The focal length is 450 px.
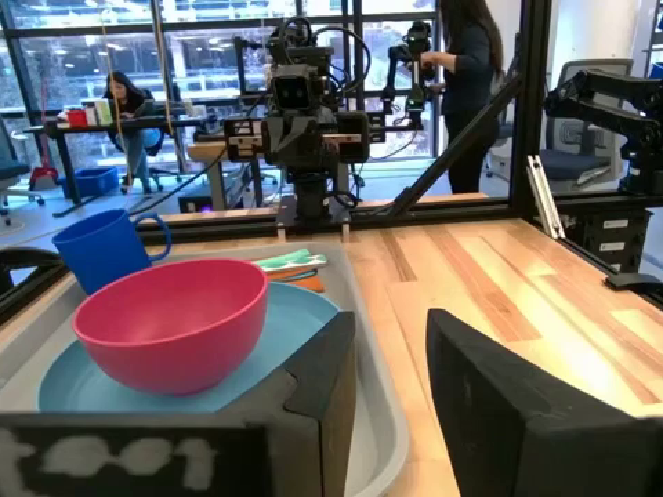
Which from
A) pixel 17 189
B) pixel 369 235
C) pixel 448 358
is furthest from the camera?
pixel 17 189

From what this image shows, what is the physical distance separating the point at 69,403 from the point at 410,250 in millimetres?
462

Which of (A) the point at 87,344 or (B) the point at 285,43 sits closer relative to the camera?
(A) the point at 87,344

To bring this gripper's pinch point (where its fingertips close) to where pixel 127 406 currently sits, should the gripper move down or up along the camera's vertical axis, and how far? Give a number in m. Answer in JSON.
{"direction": "down", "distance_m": 0.106}

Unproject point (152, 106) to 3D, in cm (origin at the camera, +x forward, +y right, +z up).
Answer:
(415.2, -162.2, 128.7)

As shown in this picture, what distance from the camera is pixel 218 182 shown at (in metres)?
2.126

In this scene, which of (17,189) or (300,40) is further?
(17,189)

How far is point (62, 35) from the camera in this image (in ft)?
13.998

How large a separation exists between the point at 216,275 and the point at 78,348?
0.135 meters

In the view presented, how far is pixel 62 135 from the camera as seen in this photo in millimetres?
4123

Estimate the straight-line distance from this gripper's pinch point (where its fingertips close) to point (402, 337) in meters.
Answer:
0.348

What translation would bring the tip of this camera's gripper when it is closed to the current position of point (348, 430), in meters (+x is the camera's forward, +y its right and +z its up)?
(-0.022, -0.012, -0.015)

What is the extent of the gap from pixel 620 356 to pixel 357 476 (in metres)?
0.268

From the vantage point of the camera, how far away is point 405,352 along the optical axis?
42.1 centimetres

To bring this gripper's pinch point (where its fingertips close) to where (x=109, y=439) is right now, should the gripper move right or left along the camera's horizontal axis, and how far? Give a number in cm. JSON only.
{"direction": "left", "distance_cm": 3.3}

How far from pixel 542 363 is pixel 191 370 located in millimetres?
294

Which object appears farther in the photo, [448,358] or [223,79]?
[223,79]

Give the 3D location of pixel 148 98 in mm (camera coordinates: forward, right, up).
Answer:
(4160, -1662, 1365)

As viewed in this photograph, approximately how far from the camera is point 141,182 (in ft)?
15.025

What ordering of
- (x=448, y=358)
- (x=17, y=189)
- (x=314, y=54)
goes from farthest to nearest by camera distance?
(x=17, y=189)
(x=314, y=54)
(x=448, y=358)

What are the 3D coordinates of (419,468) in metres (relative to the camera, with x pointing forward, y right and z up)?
(0.293, 0.059, -0.147)

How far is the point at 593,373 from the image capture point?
1.209 feet

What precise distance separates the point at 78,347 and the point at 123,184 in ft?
15.519

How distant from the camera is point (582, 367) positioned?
378 millimetres

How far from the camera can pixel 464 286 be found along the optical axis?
0.543 meters

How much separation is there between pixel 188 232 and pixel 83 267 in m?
0.236

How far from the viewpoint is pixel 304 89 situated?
558 millimetres
